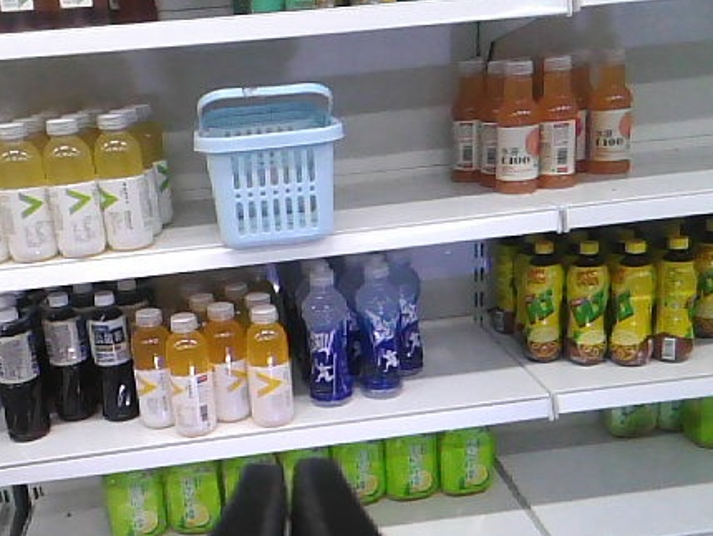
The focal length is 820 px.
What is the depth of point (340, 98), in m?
1.348
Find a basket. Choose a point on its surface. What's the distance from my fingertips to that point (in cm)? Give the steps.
Where the fingertips would meet: pixel (287, 518), depth ~ 12.0 cm
Basket: pixel (269, 181), depth ~ 98.0 cm
Forward = object depth - fingertip depth = 98.0 - 12.0 = 86.0 cm
Right of the fingertips ~ -2.0 cm
Down from the fingertips ~ -19.0 cm
Total distance = sqrt(forward**2 + right**2 + down**2) = sqrt(86.0**2 + (-2.0)**2 + (-19.0)**2) = 88.1 cm
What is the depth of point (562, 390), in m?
1.296
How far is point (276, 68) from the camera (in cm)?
131.8
